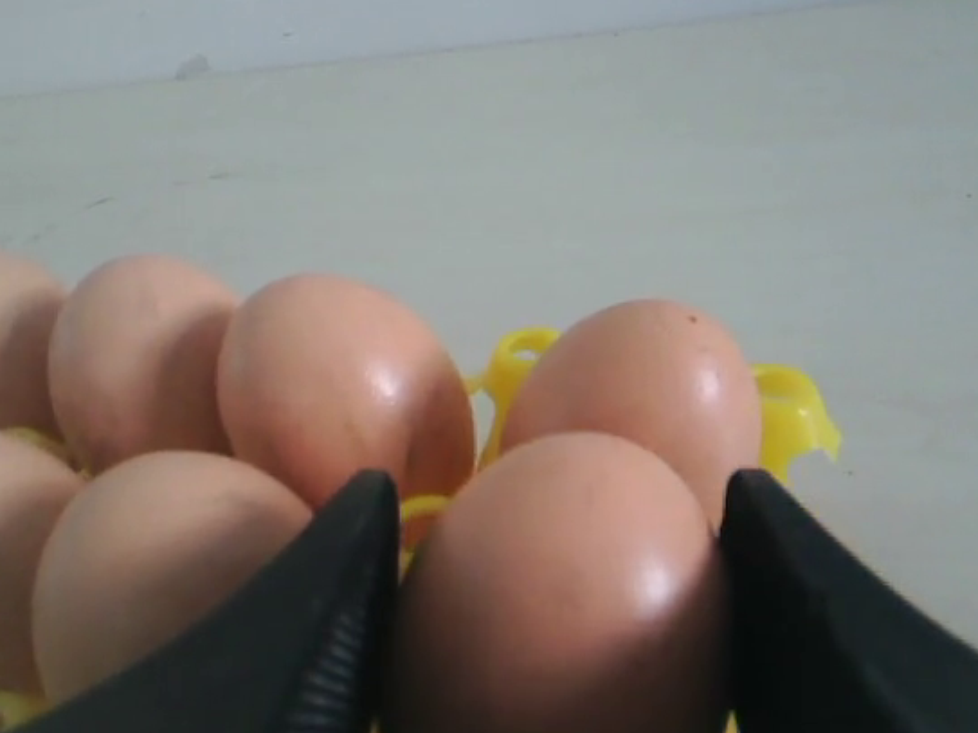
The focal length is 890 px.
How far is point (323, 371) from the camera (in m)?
0.147
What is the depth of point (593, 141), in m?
0.333
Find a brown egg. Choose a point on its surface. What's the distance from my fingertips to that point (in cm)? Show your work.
Where the fingertips would meet: pixel (563, 534), depth ~ 12.0 cm
Brown egg: pixel (561, 631), depth ~ 8.5 cm
Forward = object depth - fingertip depth = 8.5 - 12.0 = -3.5 cm
Right of the fingertips ~ 0.0 cm
Down from the fingertips ~ 0.0 cm
Total distance = sqrt(forward**2 + right**2 + down**2) = sqrt((-3.5)**2 + 0.0**2 + 0.0**2) = 3.5 cm
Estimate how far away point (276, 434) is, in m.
0.146
